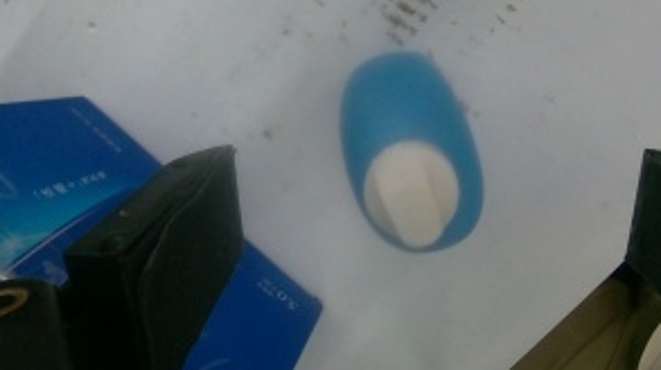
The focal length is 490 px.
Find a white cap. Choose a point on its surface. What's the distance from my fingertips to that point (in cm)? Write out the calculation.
Where the fingertips would meet: pixel (428, 170), depth ≈ 11.4 cm
White cap: pixel (411, 188), depth ≈ 16.1 cm
Ahead = object depth − fingertip depth = 16.1 − 11.4 = 4.7 cm
Right of the fingertips ≈ -0.1 cm
Down from the fingertips ≈ 0.9 cm
Total distance = √(ahead² + right² + down²) = √(4.7² + (-0.1)² + 0.9²) = 4.8 cm
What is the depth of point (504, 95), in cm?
34.6
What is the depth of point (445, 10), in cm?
34.0
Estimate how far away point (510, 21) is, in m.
0.337
